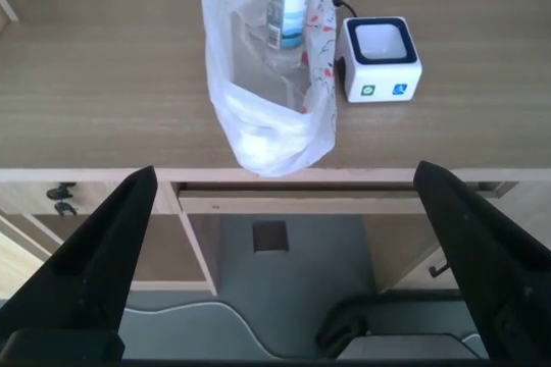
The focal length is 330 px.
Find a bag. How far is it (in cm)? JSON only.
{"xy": [273, 112], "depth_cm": 32.0}
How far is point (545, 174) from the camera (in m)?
0.439
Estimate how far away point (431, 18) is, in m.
0.612
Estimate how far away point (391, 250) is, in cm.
91.9
